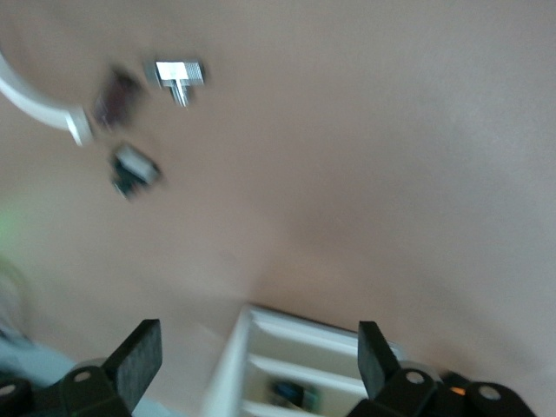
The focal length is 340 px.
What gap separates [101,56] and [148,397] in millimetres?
745

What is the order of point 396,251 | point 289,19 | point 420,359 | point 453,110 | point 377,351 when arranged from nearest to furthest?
point 377,351 → point 289,19 → point 453,110 → point 396,251 → point 420,359

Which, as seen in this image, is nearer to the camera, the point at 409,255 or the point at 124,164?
the point at 124,164

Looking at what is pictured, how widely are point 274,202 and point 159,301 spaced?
0.966ft

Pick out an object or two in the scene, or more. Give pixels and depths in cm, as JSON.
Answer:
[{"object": "small dark-blue blob", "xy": [291, 393], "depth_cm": 51.5}]

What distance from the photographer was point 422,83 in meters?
0.342

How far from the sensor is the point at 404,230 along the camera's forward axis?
45.0 cm

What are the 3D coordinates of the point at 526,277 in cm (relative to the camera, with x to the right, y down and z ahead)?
(35.4, 9.4, 48.1)

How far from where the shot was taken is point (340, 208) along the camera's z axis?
437 mm

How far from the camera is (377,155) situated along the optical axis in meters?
0.391

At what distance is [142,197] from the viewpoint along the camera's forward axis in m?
0.452

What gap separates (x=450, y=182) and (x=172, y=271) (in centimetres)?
41.7

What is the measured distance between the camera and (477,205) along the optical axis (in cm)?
41.9

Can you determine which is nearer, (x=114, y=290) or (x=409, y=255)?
(x=409, y=255)

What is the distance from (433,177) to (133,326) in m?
0.567

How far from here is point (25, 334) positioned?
0.665 meters

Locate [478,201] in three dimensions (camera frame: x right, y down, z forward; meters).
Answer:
(0.245, -0.013, 0.416)

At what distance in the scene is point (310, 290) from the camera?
1.743ft
